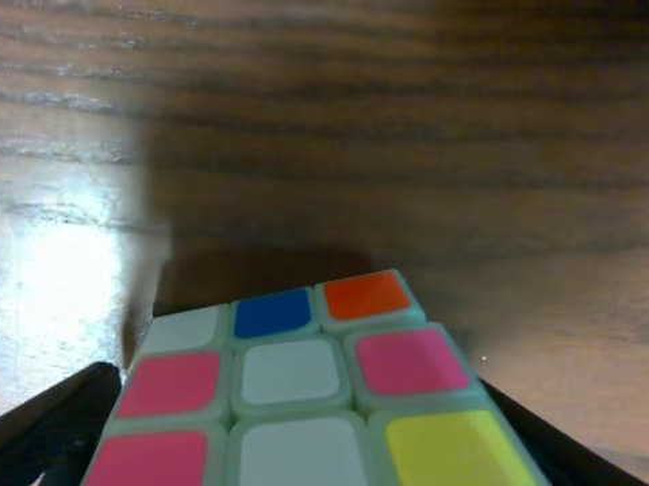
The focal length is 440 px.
Estimate the camera's range to the colour cube near x=306, y=397. (in centimeters) Leave out the unit.
Answer:
6.6
From the camera, how far is the spot at pixel x=555, y=296? (in centimeters) Leave out the unit.
Answer:
10.6
How far does the camera sit from the spot at pixel x=16, y=145? (in centimeters) Leave out the unit.
Answer:
7.9
what depth is the spot at pixel x=146, y=263 at
(in centimeters) Leave out the unit.
Answer:
9.1
